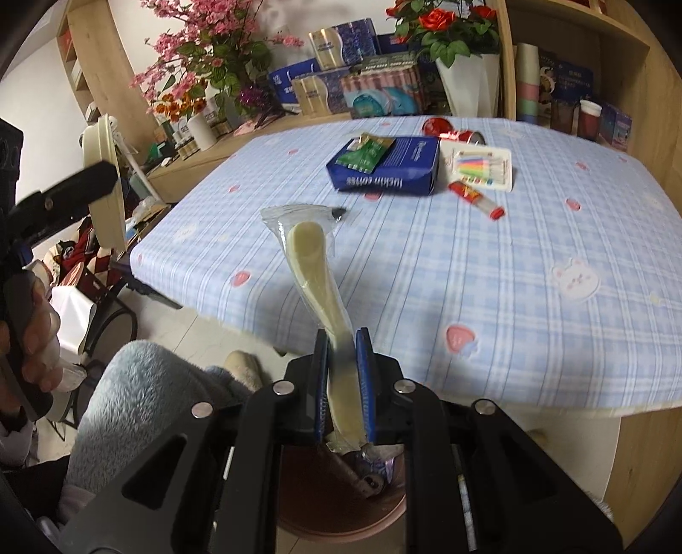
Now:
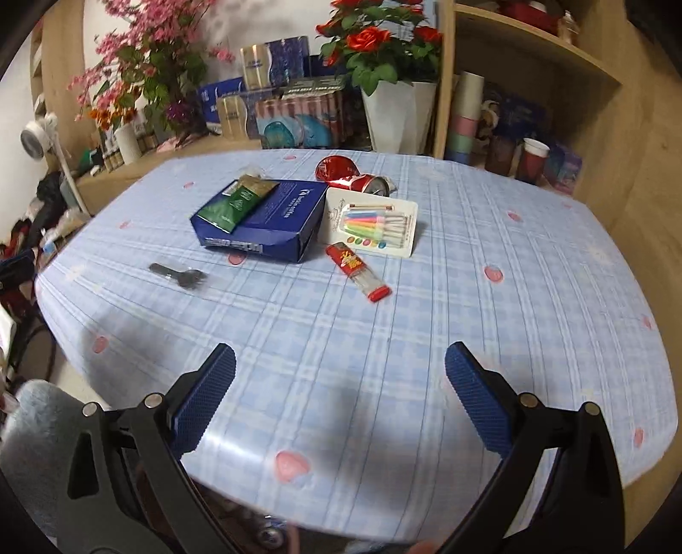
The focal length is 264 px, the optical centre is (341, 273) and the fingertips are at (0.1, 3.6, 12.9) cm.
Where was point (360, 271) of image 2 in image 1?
[479, 199]
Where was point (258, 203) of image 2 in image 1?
[387, 152]
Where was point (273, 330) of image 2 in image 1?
[423, 242]
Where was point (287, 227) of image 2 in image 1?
[419, 166]
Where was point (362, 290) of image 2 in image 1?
[484, 212]
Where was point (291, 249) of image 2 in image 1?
[425, 183]
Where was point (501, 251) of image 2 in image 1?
[576, 189]
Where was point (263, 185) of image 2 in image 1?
[384, 140]
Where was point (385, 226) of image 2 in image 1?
[489, 167]
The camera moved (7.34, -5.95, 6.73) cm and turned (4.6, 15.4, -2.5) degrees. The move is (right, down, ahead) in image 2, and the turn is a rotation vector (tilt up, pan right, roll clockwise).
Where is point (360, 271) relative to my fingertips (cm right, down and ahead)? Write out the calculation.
Match in image 1: (479, 199)
Lens distortion: too large to triangulate
Depth by eye ≈ 26.3 cm
Right of the camera = (x - centre x) × depth / focal length = (360 - 341) × 26.3 / 264 = 1.9 cm
Down from the camera = (y - centre y) × depth / focal length = (271 - 273) × 26.3 / 264 = -0.2 cm
Offset = (right, down, depth) - fingertips = (1.9, -0.2, 26.3) - (0.1, 3.6, 12.9) = (1.8, -3.8, 13.4) cm
Between the fingers? no
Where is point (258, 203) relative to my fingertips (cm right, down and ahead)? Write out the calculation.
Match in image 1: (387, 152)
Lens distortion: too large to triangulate
Depth by eye ≈ 29.8 cm
Right of the camera ≈ -9.9 cm
Down from the camera ≈ -8.4 cm
Offset = (right, down, depth) - fingertips = (-9.9, -8.4, 29.8) - (0.1, 3.6, 12.9) = (-10.0, -12.0, 16.9) cm
Between the fingers? no
